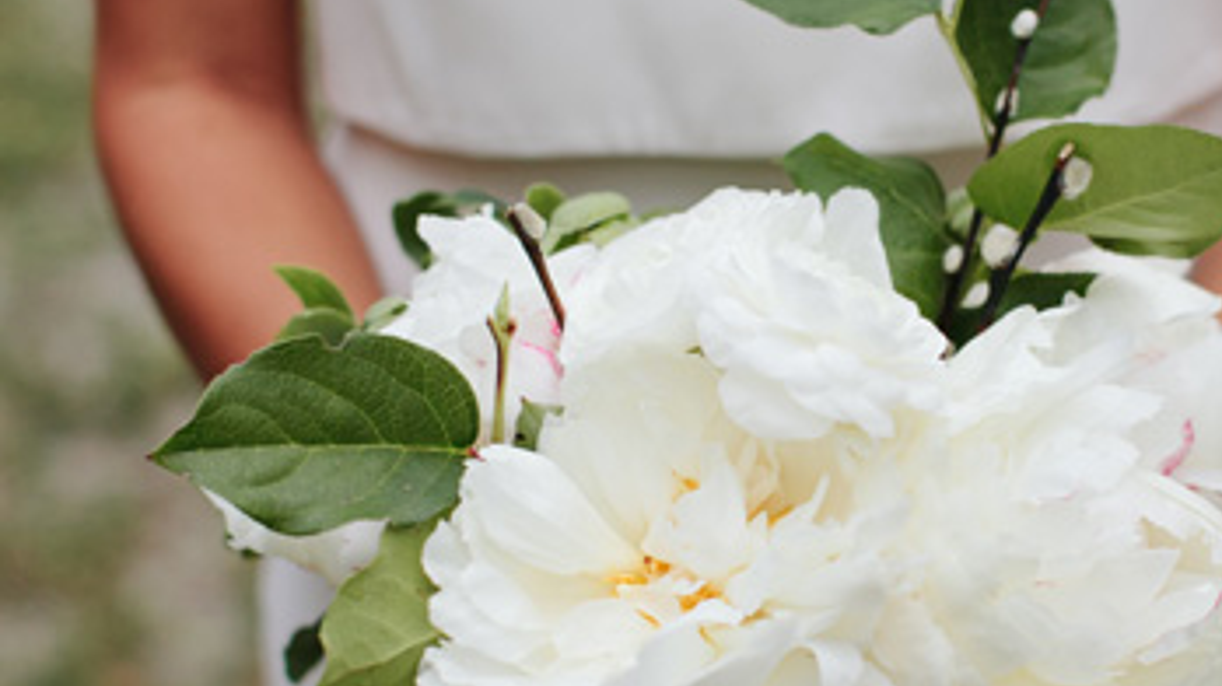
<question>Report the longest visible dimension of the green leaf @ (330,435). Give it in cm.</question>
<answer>9.1 centimeters.</answer>
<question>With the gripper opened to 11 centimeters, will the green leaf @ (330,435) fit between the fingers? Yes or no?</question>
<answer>Yes.</answer>
